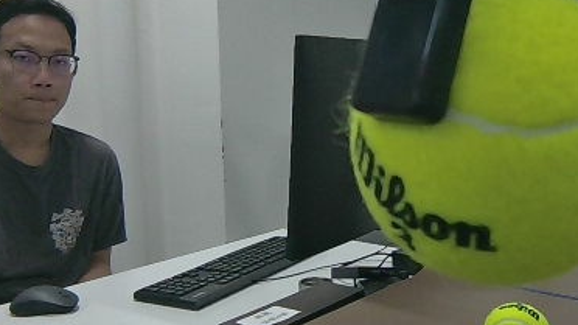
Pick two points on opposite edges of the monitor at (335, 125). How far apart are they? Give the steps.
Actual size ~ 31.5 cm
Edge pixels: (330, 247), (339, 38)
Size in pixels = sqrt((339 - 330)**2 + (247 - 38)**2) = 209 px
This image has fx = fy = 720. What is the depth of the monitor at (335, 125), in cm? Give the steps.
Depth = focal length * actual size / size in pixels = 720 * 31.5 / 209 = 108.5 cm
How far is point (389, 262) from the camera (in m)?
1.399
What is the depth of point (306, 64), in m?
0.983
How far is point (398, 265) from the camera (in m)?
1.343
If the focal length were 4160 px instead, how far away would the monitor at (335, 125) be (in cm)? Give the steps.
Depth = focal length * actual size / size in pixels = 4160 * 31.5 / 209 = 627.0 cm
